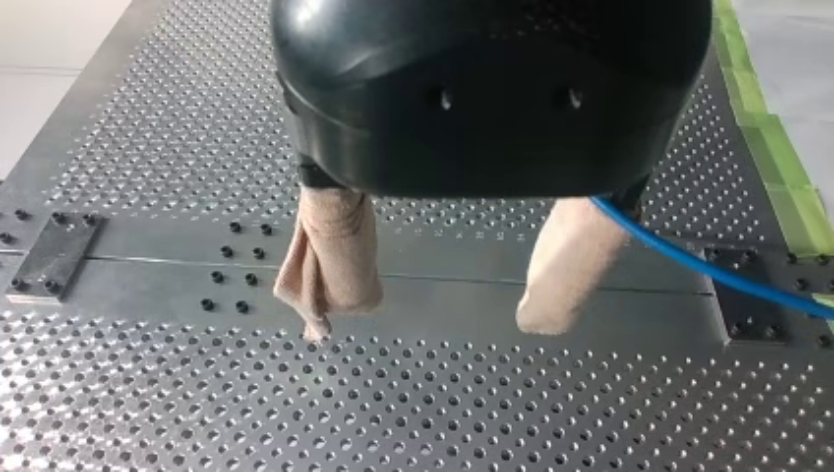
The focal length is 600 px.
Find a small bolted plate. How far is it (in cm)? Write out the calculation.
Position in the image: (42, 280)
Edges: (29, 302), (82, 215)
Size in the image = √((82 - 29)² + (302 - 215)²) = 102 px
True size ≈ 9.9 cm
Distance = focal length × true size / size in the image = 600 × 9.9 / 102 = 58.2 cm
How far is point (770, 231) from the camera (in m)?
0.584
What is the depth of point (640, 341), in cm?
50.6
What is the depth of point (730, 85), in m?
0.730
